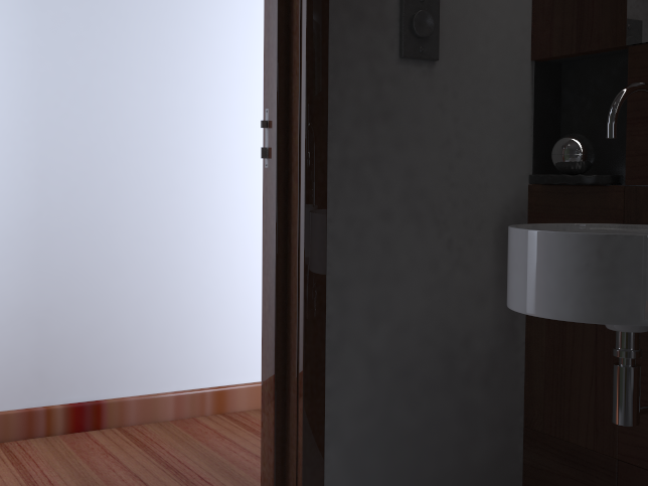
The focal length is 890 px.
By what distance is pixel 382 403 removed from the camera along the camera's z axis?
7.00 ft

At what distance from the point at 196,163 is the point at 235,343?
0.76 metres

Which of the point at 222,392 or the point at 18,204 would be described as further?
the point at 222,392

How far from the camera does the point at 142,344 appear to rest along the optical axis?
3477mm

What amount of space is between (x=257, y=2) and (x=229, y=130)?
54cm

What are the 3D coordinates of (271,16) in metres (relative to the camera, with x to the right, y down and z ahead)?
(-0.12, -0.52, 2.04)

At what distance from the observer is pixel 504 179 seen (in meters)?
2.28

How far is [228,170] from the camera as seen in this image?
11.9 ft

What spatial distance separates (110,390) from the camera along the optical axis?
3.42m

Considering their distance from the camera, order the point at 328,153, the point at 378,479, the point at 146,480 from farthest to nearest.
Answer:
the point at 146,480 > the point at 378,479 > the point at 328,153

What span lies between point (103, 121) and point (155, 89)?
0.24 metres

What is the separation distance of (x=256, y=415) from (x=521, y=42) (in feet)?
6.49

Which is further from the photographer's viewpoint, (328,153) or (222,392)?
(222,392)

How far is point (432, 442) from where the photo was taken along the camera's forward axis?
2.22 meters

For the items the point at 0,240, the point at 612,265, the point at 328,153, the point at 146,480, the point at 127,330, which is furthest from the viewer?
the point at 127,330

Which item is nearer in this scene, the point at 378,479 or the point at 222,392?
the point at 378,479

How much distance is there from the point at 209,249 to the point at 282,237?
1.59m

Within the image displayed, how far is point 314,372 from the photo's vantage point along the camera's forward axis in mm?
2030

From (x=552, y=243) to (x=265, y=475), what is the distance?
0.90m

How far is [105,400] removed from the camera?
340cm

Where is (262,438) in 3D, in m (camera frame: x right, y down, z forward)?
(-0.15, 0.47, 2.16)

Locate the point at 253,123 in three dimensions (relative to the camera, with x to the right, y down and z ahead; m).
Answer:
(-0.29, -0.49, 3.65)

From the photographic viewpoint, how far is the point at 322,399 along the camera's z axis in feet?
6.71
